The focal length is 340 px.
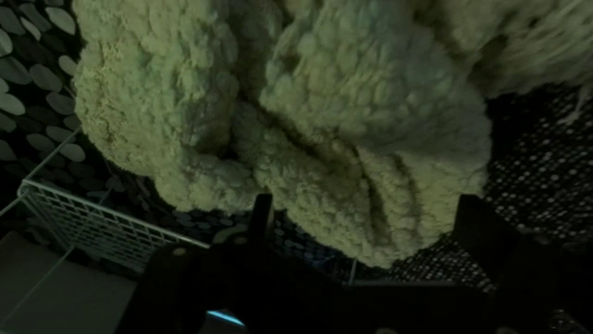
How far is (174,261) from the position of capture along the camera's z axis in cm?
10.2

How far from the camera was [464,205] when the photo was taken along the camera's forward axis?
15.1 centimetres

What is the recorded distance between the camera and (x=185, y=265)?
101mm

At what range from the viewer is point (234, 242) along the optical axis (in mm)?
113
